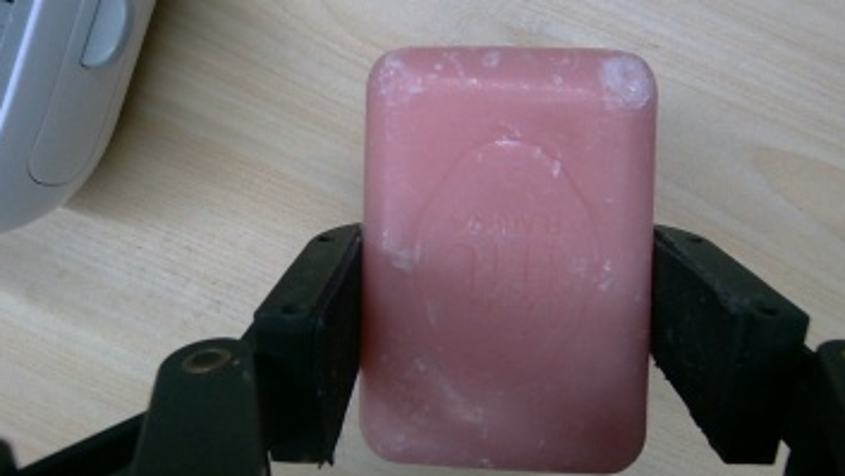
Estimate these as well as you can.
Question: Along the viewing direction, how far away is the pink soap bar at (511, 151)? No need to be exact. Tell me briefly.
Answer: About 8 centimeters from the camera.

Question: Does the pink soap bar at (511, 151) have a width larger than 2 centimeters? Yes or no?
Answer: Yes.

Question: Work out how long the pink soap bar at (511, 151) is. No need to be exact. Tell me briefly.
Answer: Probably 7 centimeters.

